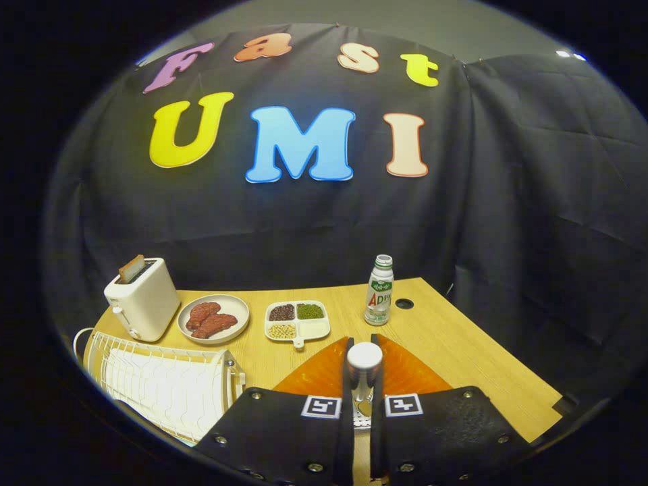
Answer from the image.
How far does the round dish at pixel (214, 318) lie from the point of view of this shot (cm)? 49.8
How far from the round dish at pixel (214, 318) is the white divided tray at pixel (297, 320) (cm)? 22.6
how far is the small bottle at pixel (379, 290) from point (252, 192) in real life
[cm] 53.4
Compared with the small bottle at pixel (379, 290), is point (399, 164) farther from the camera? Yes
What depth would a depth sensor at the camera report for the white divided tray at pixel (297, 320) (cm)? 50.0
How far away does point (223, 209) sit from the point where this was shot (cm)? 69.3
